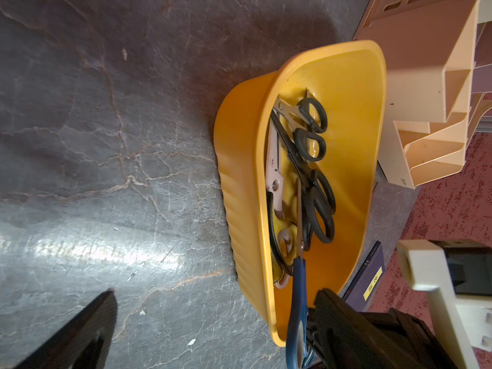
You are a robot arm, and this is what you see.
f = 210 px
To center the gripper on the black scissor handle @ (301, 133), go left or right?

right

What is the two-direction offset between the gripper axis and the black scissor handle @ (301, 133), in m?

right: 0.08; up: 0.04

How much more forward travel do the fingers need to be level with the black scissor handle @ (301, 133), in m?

0.13

